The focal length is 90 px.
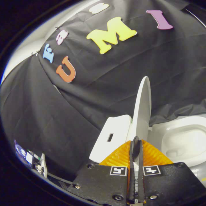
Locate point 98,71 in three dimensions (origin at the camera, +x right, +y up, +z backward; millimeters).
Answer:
(-75, 395, -976)

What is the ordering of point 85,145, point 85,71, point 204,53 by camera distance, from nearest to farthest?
point 204,53 < point 85,71 < point 85,145

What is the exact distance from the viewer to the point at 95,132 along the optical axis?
141.4 centimetres

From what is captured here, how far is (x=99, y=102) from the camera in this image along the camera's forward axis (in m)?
1.244

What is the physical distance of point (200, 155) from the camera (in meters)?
0.150

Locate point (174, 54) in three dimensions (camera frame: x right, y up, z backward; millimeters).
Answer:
(604, 550, -542)

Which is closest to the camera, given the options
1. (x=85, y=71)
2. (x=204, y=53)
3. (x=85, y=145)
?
(x=204, y=53)

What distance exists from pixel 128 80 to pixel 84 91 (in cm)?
61.5

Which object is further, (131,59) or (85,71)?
(85,71)

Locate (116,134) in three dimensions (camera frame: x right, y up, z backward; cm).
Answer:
(6.2, -18.2, -44.2)

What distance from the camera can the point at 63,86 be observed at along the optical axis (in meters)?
1.301

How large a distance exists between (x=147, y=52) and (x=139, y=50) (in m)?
0.073

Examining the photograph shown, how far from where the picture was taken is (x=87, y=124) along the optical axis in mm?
1401

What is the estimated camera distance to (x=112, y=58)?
32.52 inches

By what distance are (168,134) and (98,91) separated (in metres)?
0.938

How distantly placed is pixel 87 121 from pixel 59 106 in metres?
0.514

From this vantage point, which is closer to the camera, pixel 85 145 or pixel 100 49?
pixel 100 49

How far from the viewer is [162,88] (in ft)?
2.680

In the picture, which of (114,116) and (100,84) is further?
(114,116)

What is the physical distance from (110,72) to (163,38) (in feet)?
2.215

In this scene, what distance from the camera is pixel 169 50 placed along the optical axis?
55.0 cm

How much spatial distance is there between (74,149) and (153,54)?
1.707 m

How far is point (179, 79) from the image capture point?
0.677 metres
